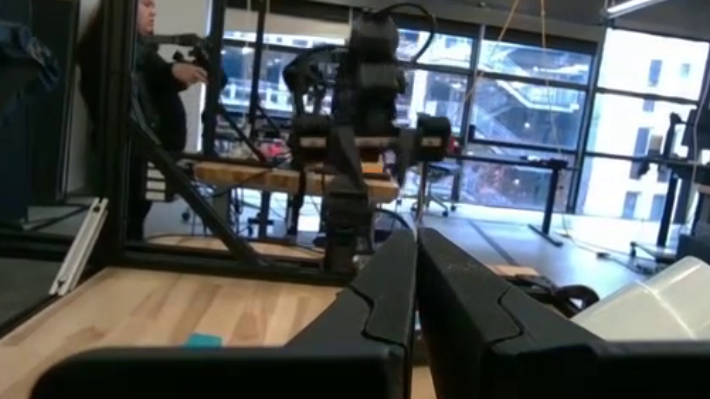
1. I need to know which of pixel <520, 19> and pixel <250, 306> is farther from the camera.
pixel <520, 19>
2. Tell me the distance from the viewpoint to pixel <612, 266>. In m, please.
approximately 3.48 m
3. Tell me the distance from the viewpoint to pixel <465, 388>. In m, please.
approximately 0.07 m
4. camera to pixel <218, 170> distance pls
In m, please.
approximately 1.71 m
